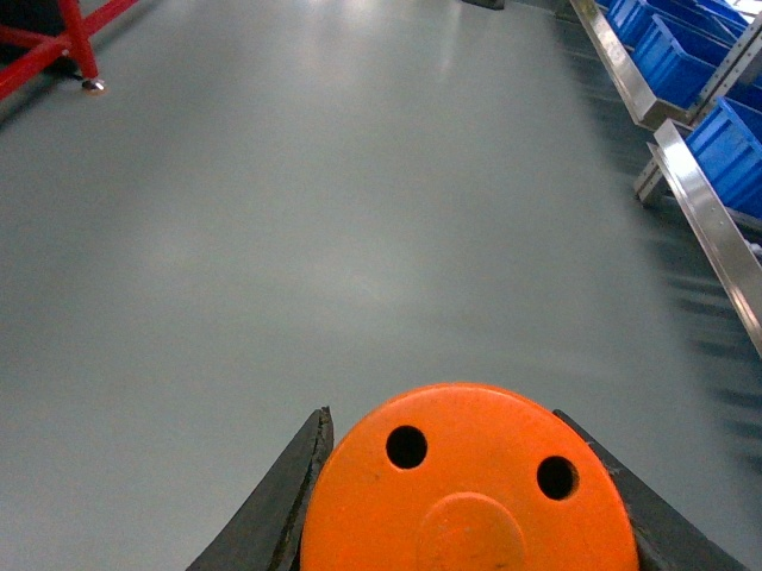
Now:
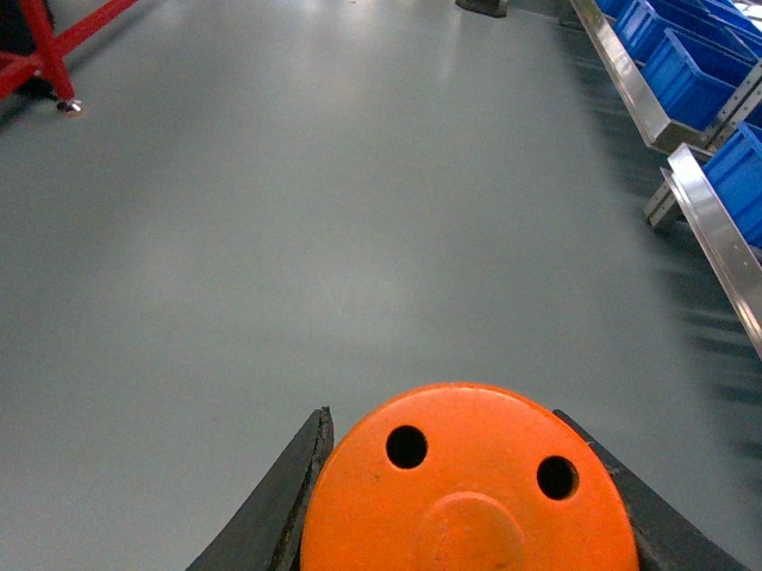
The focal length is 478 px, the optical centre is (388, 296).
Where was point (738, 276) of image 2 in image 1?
[716, 235]
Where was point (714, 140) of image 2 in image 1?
[697, 117]
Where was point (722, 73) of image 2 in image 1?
[705, 54]
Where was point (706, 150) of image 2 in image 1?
[690, 126]
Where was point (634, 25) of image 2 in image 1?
[624, 13]
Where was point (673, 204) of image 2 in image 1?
[660, 178]
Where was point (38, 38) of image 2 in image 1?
[67, 19]
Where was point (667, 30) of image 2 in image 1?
[654, 16]
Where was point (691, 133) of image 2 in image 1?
[676, 111]
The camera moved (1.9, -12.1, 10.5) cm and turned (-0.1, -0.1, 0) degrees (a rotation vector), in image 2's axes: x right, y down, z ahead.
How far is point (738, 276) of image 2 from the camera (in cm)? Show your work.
Same point in image 1: (716, 235)
Lens distortion: small
Without the rotation = (716, 235) rotated by (0.1, 0.1, 0) degrees = (717, 234)
Shift in y = 234 - 276 = -42 px
Pixels from centre = 234 - 296 = -62 px
Depth = (focal length · move down - pixels from centre · move ahead) / shift = (478 · (-12.1) - (-62) · 10.5) / (-42) = (-5783.8 - (-651)) / (-42) = -5132.8 / (-42) = 122.2 cm
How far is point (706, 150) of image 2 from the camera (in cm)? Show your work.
Same point in image 1: (690, 126)
Lens distortion: small
Without the rotation = (690, 126) rotated by (0.1, 0.1, 0) degrees = (691, 125)
Shift in y = 125 - 150 = -25 px
Pixels from centre = 125 - 296 = -171 px
Depth = (focal length · move down - pixels from centre · move ahead) / shift = (478 · (-12.1) - (-171) · 10.5) / (-25) = (-5783.8 - (-1795.5)) / (-25) = -3988.3 / (-25) = 159.5 cm
